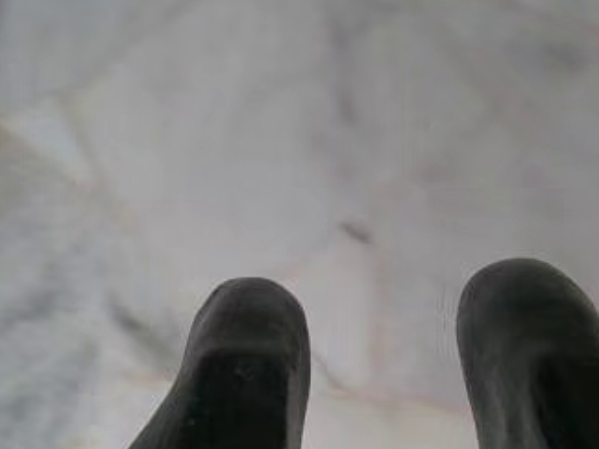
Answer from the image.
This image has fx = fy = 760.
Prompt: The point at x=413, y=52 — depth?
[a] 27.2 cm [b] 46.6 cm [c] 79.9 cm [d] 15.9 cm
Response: c

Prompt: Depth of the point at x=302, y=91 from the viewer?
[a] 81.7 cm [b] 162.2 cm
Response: a

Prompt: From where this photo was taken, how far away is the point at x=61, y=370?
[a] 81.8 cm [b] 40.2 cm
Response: a

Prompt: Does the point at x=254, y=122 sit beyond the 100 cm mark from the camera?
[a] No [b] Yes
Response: a

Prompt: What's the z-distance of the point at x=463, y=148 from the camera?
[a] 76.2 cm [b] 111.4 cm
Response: a

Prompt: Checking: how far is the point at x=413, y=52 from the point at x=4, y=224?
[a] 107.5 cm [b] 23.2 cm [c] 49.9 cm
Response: c

